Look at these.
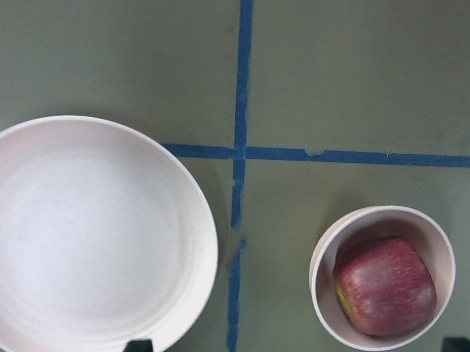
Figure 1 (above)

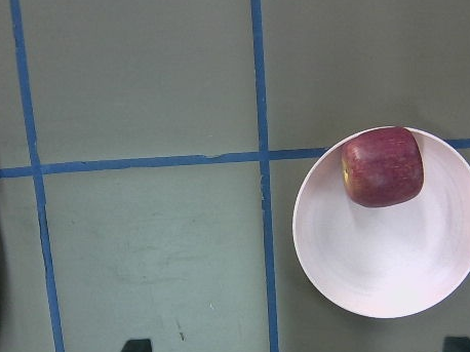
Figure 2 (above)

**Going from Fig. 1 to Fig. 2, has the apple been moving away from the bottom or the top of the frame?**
The bottom.

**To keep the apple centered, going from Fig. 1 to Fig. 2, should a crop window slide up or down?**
Up.

